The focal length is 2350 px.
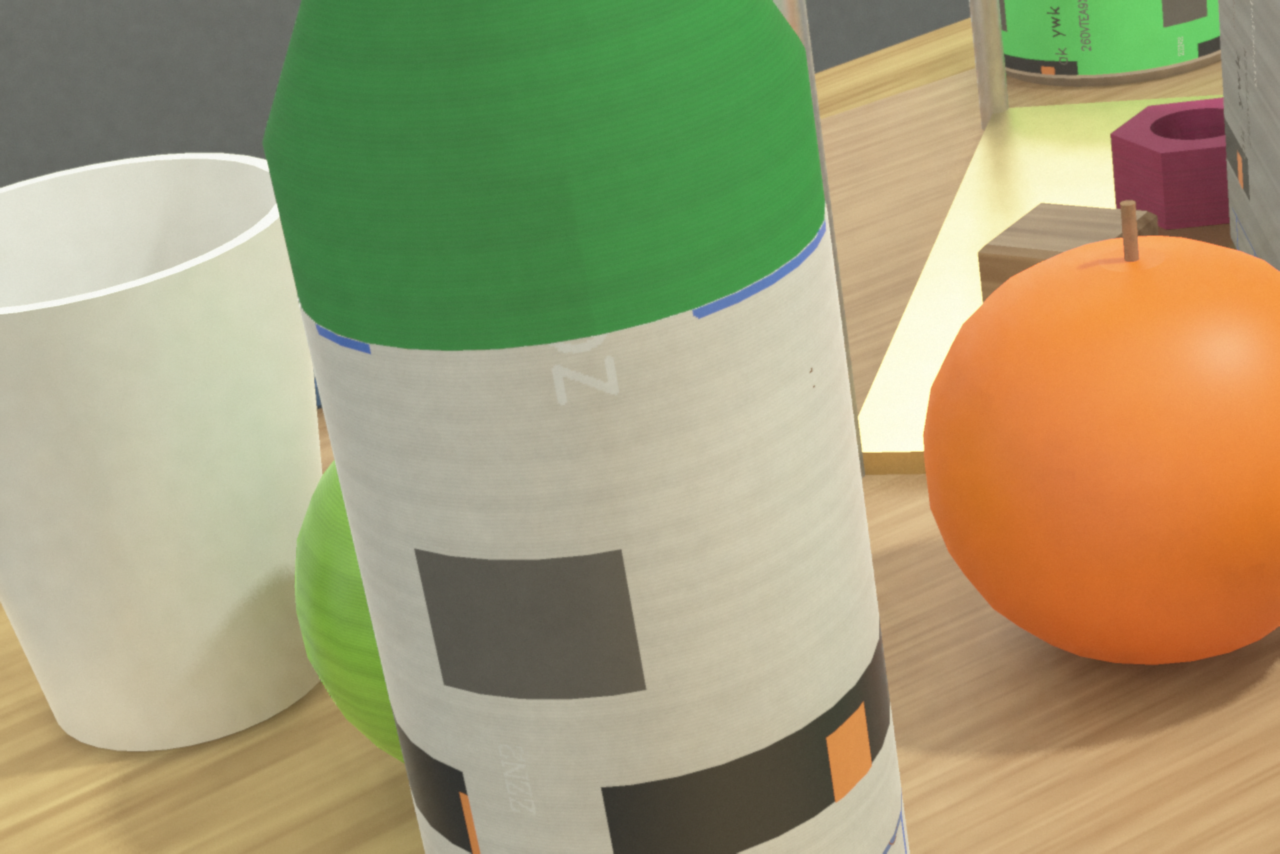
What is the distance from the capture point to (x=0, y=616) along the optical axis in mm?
507

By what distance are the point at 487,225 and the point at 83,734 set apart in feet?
0.721

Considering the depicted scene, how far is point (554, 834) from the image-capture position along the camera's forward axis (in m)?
0.299

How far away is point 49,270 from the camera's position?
46.6 cm

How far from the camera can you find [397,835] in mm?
406

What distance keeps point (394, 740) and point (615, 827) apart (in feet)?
0.335

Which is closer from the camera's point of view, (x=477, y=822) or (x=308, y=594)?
(x=477, y=822)

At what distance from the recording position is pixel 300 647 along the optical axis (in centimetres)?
44.8

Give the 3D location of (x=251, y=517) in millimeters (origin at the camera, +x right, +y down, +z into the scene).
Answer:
(-71, 16, 428)

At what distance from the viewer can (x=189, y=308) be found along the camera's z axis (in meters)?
0.403

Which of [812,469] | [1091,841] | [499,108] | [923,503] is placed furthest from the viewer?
[923,503]

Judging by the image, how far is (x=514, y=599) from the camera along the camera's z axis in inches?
11.21

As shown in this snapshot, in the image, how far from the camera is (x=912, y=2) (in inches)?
140.72

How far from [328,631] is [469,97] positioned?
148 millimetres

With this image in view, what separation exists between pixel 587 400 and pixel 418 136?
3.6 centimetres

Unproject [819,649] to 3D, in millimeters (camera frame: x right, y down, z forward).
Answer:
(23, 28, 299)

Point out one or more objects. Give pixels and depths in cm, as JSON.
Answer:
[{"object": "cup", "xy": [154, 447], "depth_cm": 41.0}]

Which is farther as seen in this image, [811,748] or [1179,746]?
[1179,746]
